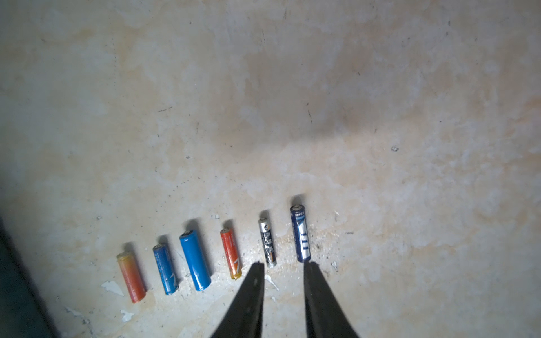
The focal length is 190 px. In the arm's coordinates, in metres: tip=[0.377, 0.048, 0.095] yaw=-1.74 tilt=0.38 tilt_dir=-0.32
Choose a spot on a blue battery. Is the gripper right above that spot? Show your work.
Blue battery: pixel (188, 237)
Going straight down, the gripper lands at: (271, 215)
Offset right in the picture ≈ -0.072 m
Offset up in the picture ≈ -0.013 m
Picture right, in the arm's axes = (cos(yaw), sin(yaw)) = (cos(-1.74), sin(-1.74)) = (-0.168, -0.986)
Picture up, in the arm's axes = (-sin(yaw), cos(yaw)) = (0.986, -0.168)
Move = offset right * picture right + offset up * picture up = -0.072 * (-0.168, -0.986) + (-0.013) * (0.986, -0.168) = (-0.001, 0.073) m
Goal = tip + move = (0.377, 0.048) + (-0.001, 0.073) = (0.376, 0.121) m
Length of the move = sqrt((-0.001)^2 + 0.073^2) = 0.073 m
Lined up (within 0.02 m)? 0.073 >= 0.02, so no
